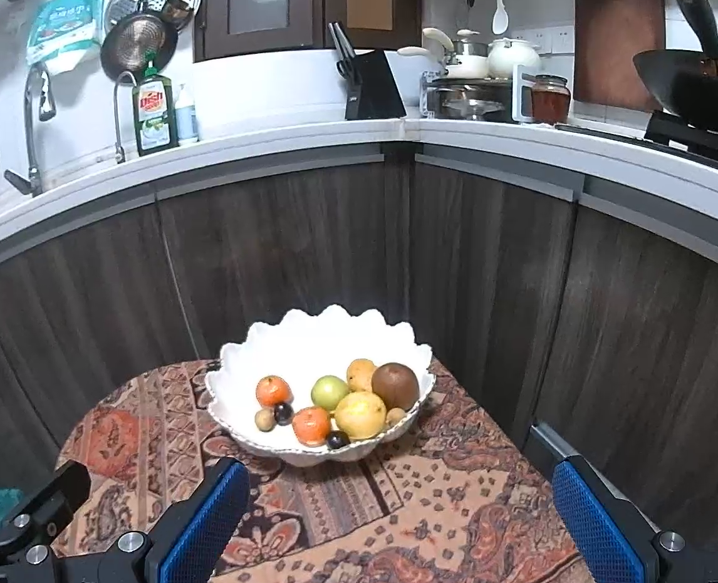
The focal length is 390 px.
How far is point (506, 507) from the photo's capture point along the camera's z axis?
32.1 cm

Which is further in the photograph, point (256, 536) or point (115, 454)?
point (115, 454)

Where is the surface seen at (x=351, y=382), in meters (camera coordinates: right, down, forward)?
(-0.010, 0.114, 0.480)

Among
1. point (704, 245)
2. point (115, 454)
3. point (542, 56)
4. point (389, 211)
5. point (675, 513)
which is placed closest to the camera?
point (704, 245)

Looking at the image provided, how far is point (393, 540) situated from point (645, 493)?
0.30 m

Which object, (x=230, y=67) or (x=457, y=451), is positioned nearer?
(x=457, y=451)

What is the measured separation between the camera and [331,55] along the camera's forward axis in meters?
1.05

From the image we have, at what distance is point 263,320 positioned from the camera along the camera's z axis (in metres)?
0.71

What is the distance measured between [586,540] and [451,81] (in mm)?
1221

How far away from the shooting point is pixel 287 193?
0.64 m

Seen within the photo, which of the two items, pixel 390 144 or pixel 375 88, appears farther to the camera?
pixel 375 88

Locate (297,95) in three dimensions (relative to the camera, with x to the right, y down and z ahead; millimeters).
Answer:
(-199, -604, 1069)

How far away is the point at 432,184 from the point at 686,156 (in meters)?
0.41

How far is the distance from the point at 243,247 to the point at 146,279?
7.04 inches

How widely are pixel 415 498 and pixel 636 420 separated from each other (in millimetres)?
261

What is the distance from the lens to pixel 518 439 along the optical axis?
532 millimetres

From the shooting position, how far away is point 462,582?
0.26 m

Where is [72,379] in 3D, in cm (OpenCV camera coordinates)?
(-55.8, 14.1, 58.3)

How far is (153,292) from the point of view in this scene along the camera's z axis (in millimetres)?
606

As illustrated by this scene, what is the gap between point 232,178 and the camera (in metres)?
0.59

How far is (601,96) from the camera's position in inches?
29.55

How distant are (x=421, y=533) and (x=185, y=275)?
0.54 meters

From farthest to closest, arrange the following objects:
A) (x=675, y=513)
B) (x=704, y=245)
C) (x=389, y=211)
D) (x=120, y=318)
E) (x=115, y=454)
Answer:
1. (x=389, y=211)
2. (x=120, y=318)
3. (x=115, y=454)
4. (x=675, y=513)
5. (x=704, y=245)
